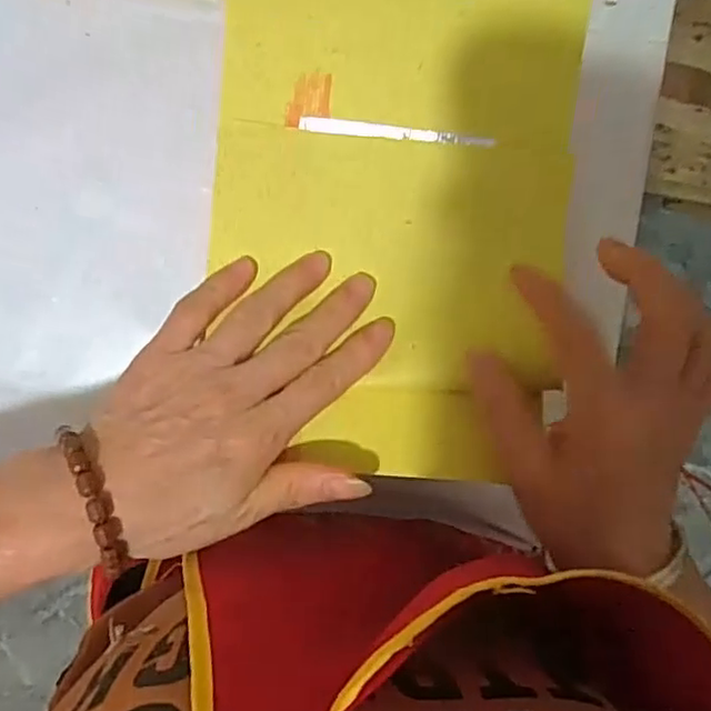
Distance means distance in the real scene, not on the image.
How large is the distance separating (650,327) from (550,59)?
12.7 centimetres

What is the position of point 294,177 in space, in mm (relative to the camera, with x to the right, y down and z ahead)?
(-28, -81, 320)

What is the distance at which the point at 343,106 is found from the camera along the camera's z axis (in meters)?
0.316

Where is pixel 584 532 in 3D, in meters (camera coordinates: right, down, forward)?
(0.088, 0.068, 0.272)

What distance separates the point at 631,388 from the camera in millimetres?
266

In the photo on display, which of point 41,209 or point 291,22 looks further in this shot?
point 41,209

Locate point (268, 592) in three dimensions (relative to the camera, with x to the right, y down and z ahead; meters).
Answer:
(-0.034, 0.092, 0.273)

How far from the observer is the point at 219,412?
0.918 ft

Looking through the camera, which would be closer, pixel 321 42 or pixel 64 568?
pixel 64 568

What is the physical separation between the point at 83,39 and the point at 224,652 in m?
0.367

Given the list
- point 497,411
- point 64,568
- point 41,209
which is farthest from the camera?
point 41,209

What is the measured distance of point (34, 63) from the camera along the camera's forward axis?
418 millimetres

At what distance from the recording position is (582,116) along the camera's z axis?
0.457m

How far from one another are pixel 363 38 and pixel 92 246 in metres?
0.214

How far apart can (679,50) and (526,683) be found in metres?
1.336

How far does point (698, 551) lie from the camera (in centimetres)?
142.9

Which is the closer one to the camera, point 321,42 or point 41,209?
point 321,42

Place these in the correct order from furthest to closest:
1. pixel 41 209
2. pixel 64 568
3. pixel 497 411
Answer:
1. pixel 41 209
2. pixel 497 411
3. pixel 64 568

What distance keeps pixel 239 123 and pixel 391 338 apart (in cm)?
11.7

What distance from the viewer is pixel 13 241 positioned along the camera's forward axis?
0.424 m

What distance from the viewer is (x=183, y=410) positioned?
0.280 metres

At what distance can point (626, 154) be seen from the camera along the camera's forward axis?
442 mm

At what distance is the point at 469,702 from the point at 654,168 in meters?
1.226
